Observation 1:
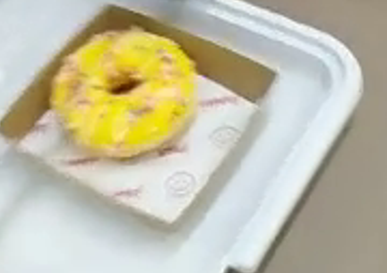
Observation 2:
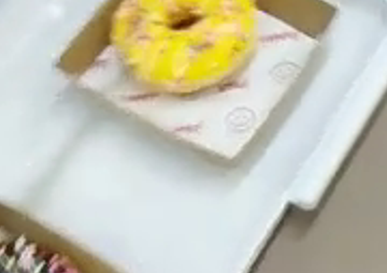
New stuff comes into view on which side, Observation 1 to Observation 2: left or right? Left.
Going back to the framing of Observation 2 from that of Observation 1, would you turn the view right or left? Left.
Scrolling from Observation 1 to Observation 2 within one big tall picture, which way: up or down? Down.
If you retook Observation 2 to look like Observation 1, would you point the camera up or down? Up.
